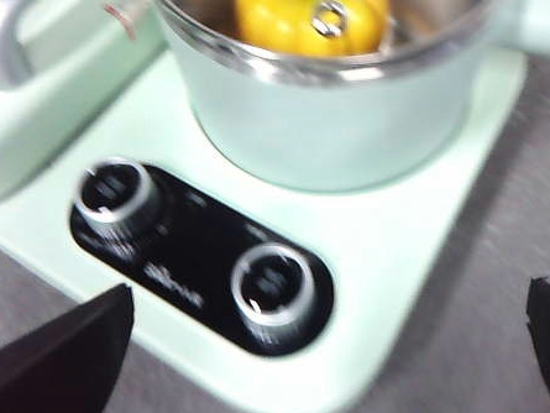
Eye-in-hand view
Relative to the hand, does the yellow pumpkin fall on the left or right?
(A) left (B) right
(A) left
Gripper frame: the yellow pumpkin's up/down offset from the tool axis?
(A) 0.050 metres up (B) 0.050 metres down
(A) 0.050 metres up
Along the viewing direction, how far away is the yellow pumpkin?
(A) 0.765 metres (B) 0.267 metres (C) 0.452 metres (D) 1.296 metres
(B) 0.267 metres
